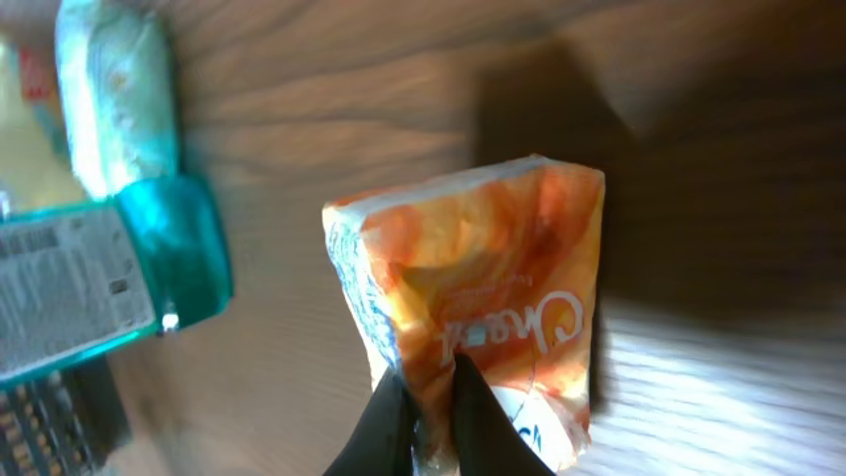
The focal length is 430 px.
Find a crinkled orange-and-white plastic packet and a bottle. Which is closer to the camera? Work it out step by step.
Crinkled orange-and-white plastic packet: at (465, 249), depth ≈ 8.3 cm
Bottle: at (115, 275), depth ≈ 18.6 cm
Comparison: 8.3 < 18.6
Answer: crinkled orange-and-white plastic packet
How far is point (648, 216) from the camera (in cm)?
8.9
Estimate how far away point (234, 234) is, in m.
0.21
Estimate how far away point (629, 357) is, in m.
0.10
